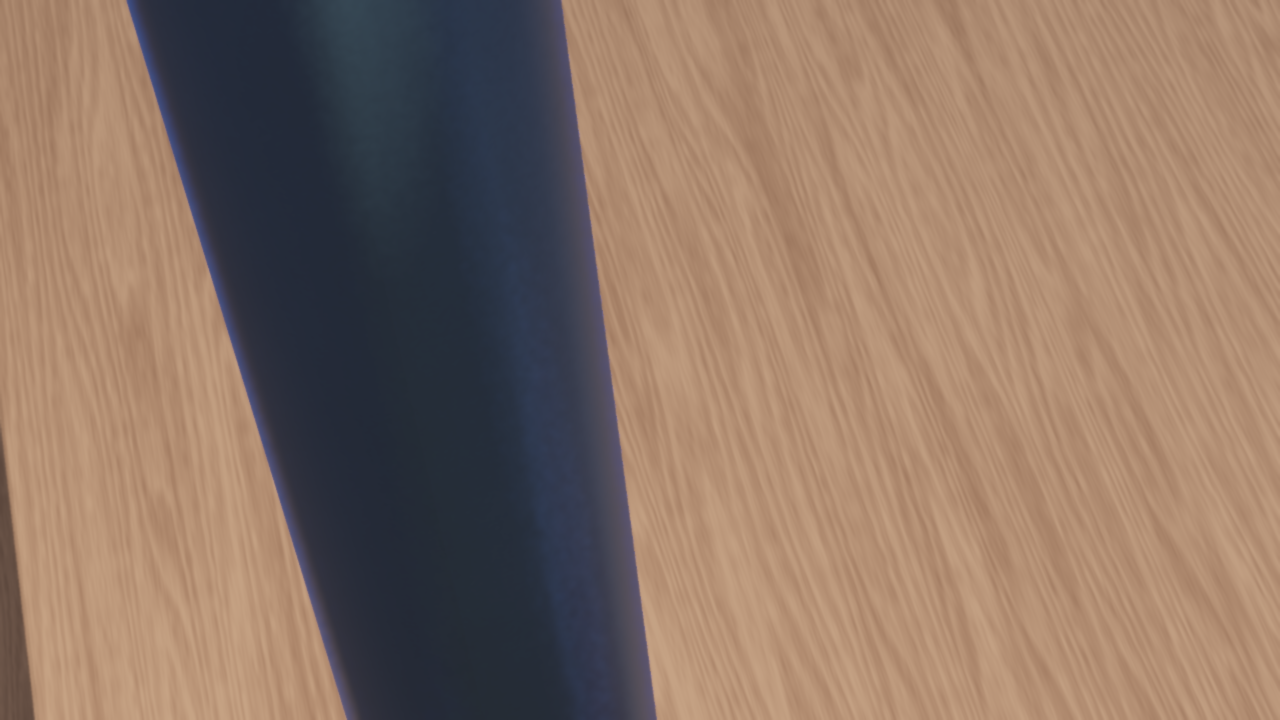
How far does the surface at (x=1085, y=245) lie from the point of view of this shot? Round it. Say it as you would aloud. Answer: eighty-six centimetres
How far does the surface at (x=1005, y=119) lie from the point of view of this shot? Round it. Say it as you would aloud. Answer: ninety centimetres
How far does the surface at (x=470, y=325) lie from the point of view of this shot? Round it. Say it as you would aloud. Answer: twenty-nine centimetres
